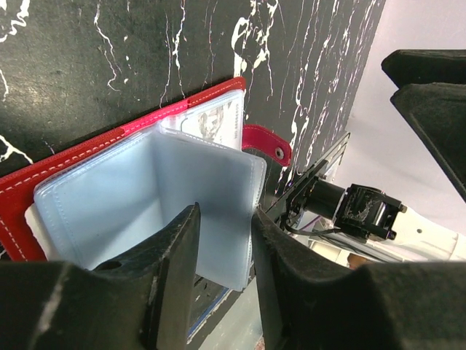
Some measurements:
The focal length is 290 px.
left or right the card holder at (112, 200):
left
